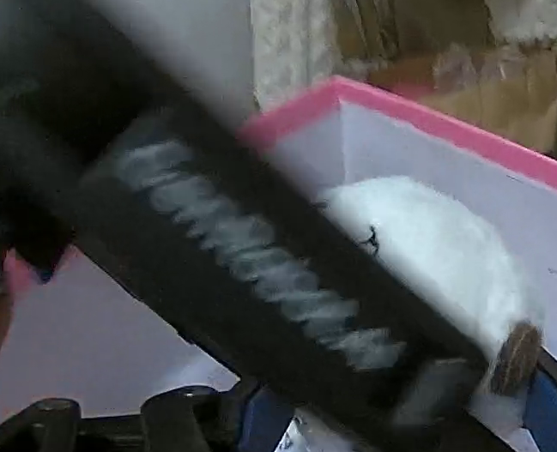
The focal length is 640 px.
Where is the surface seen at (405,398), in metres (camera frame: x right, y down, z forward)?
(0.013, 0.018, 0.065)

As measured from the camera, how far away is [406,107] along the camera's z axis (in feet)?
0.86

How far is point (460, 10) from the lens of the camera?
45.11 inches

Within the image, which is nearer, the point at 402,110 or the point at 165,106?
the point at 165,106

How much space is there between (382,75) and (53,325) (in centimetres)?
90.7

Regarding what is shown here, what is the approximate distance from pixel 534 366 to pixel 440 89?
3.005ft

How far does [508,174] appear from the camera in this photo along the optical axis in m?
0.23

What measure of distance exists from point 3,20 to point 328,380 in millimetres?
48

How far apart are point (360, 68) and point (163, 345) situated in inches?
38.25

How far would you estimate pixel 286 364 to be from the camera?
0.06 m

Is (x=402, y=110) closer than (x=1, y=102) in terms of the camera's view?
No

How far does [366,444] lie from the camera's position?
66 millimetres

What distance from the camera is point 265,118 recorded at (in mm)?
272

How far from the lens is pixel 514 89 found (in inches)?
35.78

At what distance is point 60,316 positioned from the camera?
24.0cm

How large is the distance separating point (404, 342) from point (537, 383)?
0.228 ft

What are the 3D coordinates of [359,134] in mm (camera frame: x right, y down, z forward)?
(37, -43, 295)

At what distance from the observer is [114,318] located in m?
0.26

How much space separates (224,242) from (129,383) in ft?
0.78

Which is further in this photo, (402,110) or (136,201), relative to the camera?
(402,110)

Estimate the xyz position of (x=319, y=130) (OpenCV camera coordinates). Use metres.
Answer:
(0.019, -0.044, 0.295)
